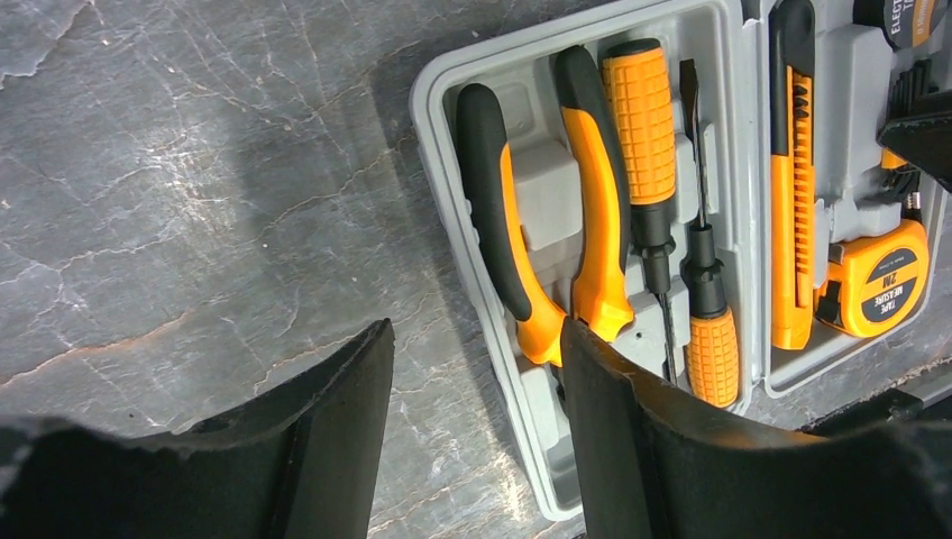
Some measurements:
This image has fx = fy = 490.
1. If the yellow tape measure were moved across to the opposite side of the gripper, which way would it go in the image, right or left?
left
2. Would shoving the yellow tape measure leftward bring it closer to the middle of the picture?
yes
